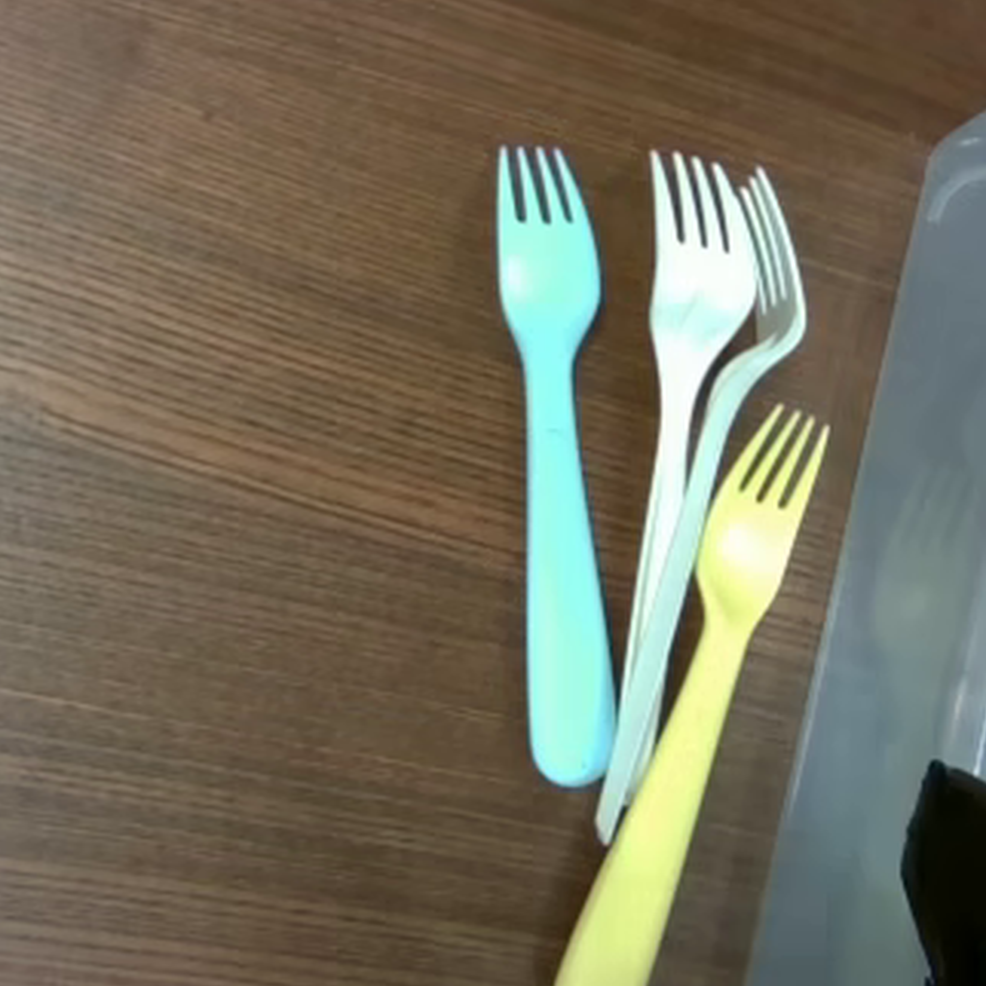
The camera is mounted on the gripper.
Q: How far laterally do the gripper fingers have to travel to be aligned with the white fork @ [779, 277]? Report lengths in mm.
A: Maybe 87 mm right.
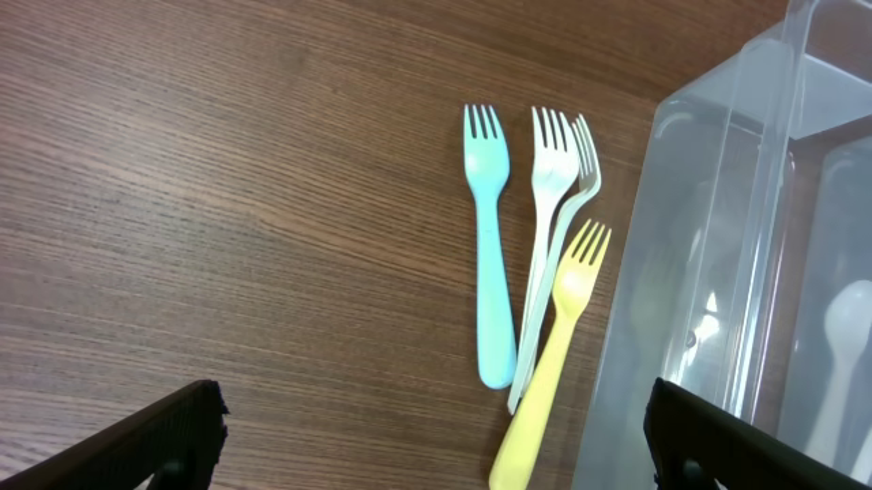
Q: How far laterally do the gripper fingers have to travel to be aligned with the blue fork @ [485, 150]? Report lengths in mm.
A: Maybe 27 mm right.
